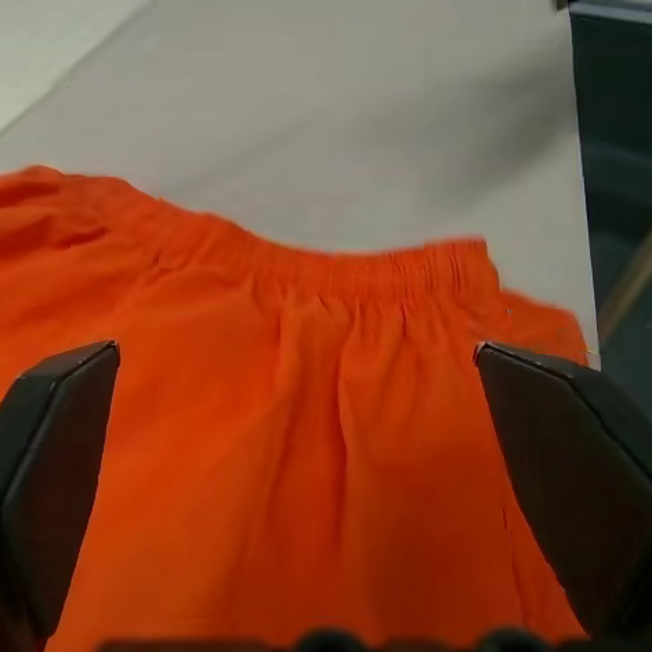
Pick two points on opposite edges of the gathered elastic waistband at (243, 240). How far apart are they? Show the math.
Real size: about 19.2 cm
Edges: (91, 215), (497, 283)
Apparent size = sqrt((497 - 91)^2 + (283 - 215)^2) = 412 px
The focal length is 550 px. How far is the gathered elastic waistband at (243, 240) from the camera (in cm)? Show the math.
Distance = focal length * real size / apparent size = 550 * 19.2 / 412 = 25.6 cm
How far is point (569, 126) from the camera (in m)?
0.34
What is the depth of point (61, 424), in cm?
7.4
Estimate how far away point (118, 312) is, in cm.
24.1
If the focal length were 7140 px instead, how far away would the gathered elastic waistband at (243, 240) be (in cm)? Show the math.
Distance = focal length * real size / apparent size = 7140 * 19.2 / 412 = 332.7 cm
